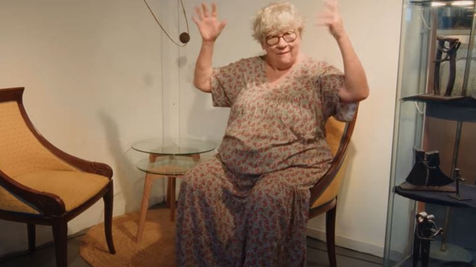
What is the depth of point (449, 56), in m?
2.131
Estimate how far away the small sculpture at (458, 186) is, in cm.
216.0
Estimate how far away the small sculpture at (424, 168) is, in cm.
219.9
